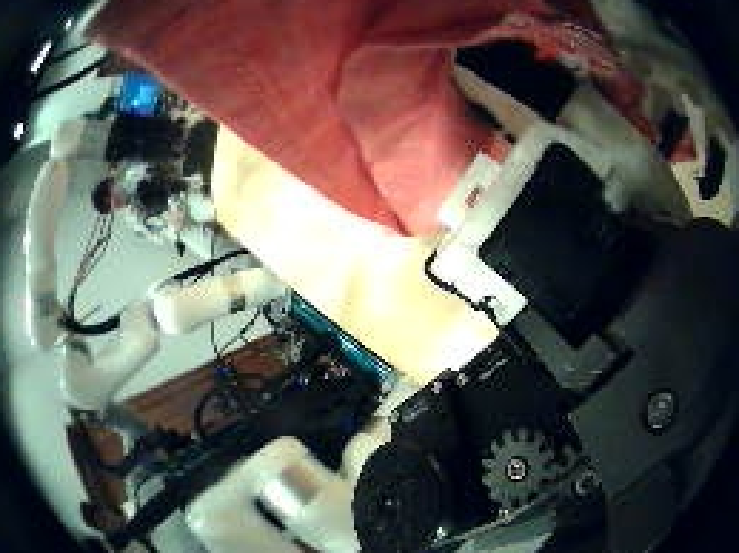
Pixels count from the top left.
closest to cam between the spot at (x=358, y=306) and the spot at (x=420, y=235)?
1: the spot at (x=420, y=235) 2: the spot at (x=358, y=306)
1
I want the one farther from the camera, the spot at (x=320, y=283) or the spot at (x=198, y=246).
1: the spot at (x=320, y=283) 2: the spot at (x=198, y=246)
2
In terms of distance from the camera, does the spot at (x=221, y=138) exceed the spot at (x=420, y=289)?
1: No 2: Yes
2
Distance of the spot at (x=243, y=232) from the lens?
1: 1.761m 2: 0.312m 3: 0.989m 4: 0.556m
4
how far away is the spot at (x=221, y=138) from the spot at (x=320, y=283)
1: 1.138m 2: 0.640m
2
